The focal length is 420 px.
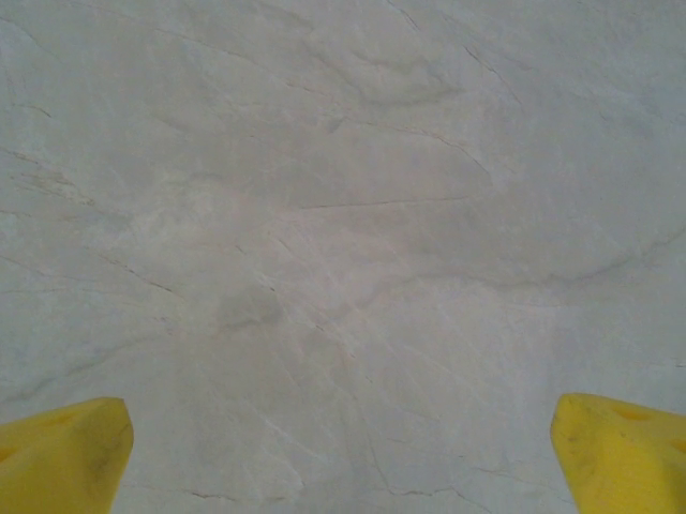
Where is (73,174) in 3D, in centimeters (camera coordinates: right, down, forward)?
(-13.3, -4.3, 21.0)

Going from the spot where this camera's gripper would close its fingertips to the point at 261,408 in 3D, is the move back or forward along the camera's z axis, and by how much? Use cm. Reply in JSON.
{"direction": "forward", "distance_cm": 12.2}

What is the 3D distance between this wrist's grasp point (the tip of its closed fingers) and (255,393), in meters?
0.134

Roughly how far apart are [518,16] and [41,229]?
30.9cm

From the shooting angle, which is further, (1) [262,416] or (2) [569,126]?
(2) [569,126]

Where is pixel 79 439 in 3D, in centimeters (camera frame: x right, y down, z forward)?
(-4.7, 3.3, 7.7)

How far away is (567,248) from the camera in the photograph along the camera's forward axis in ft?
0.856

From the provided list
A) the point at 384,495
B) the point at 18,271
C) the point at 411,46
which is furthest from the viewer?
the point at 411,46

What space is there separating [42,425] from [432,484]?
0.207 metres

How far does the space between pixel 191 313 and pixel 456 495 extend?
0.571 feet

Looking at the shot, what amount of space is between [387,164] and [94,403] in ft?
0.643

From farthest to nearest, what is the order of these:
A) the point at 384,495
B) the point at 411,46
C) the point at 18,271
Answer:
the point at 411,46 → the point at 384,495 → the point at 18,271

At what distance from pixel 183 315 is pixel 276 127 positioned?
0.112m

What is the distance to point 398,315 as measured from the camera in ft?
0.770

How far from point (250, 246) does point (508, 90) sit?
19.0 centimetres

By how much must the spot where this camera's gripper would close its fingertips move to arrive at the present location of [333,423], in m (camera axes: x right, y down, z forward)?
(-0.002, 0.052, 0.128)

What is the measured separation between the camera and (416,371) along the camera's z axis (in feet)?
0.765

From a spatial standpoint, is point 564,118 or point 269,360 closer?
point 269,360

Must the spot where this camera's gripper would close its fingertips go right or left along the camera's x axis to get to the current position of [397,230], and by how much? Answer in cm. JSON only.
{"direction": "right", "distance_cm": 3.3}

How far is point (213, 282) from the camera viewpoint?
0.713 ft

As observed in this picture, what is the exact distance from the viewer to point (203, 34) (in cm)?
23.1

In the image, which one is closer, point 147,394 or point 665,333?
point 147,394

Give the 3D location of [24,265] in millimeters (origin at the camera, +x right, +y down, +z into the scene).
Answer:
(-151, 3, 201)

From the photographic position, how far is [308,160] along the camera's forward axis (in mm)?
235

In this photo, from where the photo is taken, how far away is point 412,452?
0.746 ft

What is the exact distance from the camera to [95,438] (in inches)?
3.20

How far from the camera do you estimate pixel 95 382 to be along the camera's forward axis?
0.201m
